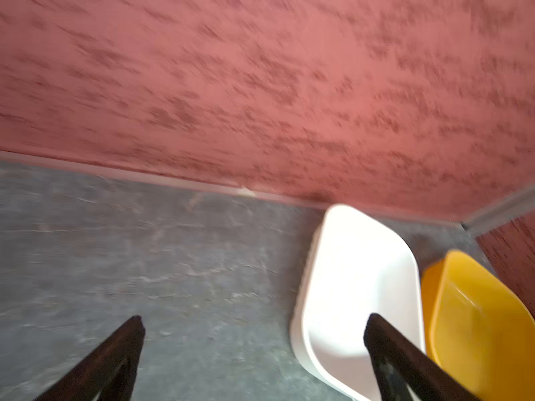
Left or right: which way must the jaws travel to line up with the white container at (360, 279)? right
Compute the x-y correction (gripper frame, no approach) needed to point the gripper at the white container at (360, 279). 7.3 inches right and 7.9 inches down
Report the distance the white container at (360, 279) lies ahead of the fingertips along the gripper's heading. ~8.9 inches
